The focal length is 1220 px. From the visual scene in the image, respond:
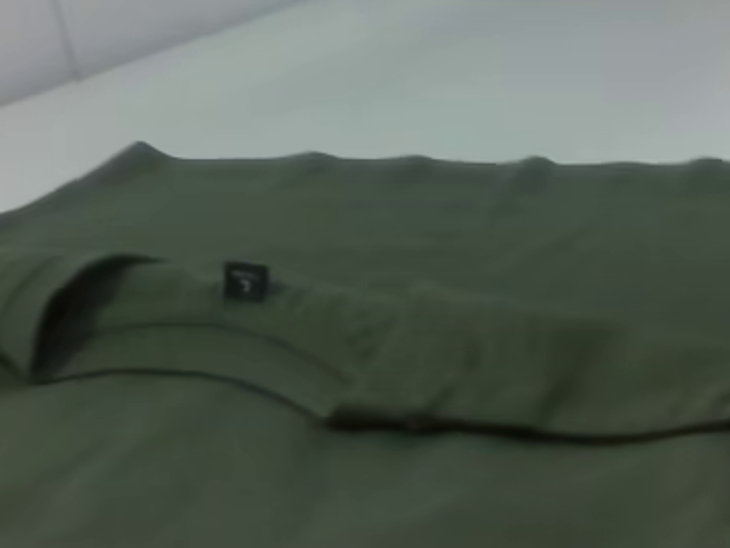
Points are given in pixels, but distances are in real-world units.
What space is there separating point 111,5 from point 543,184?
0.69 meters

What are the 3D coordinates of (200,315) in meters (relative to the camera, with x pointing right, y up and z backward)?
(-0.063, -0.016, -0.469)

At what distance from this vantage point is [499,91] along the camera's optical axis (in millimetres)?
783

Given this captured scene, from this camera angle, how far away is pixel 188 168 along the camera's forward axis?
27.99 inches

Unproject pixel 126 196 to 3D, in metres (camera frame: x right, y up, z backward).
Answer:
(-0.133, 0.043, -0.680)

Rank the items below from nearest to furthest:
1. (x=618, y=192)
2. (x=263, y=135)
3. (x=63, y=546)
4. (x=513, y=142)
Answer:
(x=63, y=546) → (x=618, y=192) → (x=513, y=142) → (x=263, y=135)

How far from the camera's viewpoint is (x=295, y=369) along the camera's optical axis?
421 millimetres

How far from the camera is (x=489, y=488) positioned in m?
0.33

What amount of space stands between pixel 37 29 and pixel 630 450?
868mm

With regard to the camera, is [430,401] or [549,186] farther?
[549,186]

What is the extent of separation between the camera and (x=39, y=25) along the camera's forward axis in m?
1.08

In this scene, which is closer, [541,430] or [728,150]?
[541,430]

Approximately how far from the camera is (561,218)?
20.80 inches

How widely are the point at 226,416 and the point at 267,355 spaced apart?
0.04 meters

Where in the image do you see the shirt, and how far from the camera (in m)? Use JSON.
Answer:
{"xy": [297, 538], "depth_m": 0.324}

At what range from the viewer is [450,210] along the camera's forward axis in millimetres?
562

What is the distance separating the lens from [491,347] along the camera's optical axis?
1.302ft

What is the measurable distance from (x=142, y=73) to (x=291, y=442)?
0.77m
